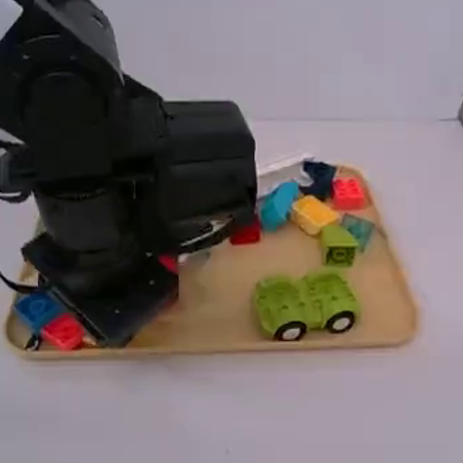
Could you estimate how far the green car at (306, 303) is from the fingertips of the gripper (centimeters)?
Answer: 40
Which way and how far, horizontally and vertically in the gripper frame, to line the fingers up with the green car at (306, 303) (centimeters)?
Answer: right 6, down 20
